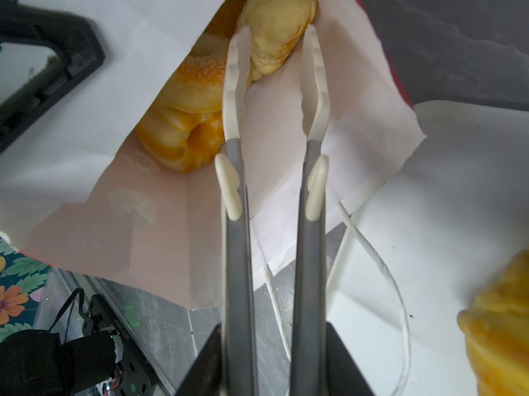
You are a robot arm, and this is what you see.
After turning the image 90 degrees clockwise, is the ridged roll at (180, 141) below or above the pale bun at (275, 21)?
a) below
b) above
b)
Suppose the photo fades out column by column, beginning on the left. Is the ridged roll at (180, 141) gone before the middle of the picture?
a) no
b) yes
b)
